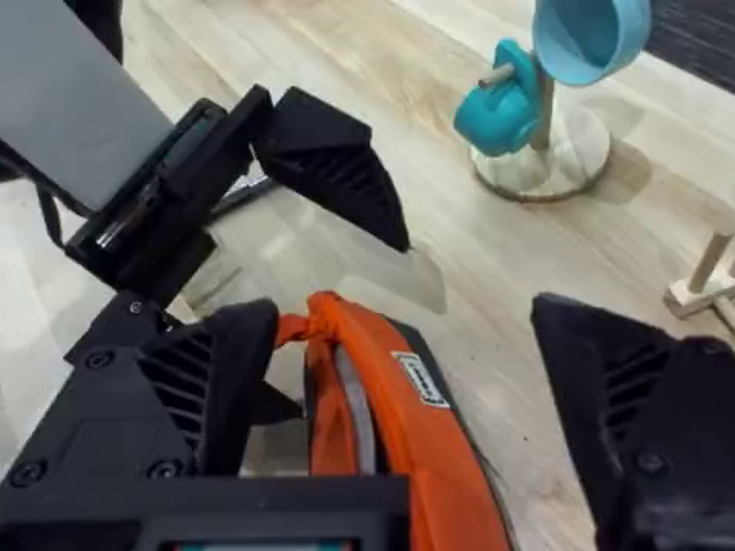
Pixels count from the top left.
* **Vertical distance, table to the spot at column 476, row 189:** 0.0cm
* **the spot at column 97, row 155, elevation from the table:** 16.4cm
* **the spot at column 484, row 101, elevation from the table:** 8.3cm
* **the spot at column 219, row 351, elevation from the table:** 21.4cm
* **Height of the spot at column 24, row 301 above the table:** 0.0cm
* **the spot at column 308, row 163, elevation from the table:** 11.3cm
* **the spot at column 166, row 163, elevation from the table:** 14.6cm
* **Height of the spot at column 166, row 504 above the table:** 23.9cm
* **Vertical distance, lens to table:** 31.6cm
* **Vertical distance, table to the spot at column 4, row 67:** 21.2cm
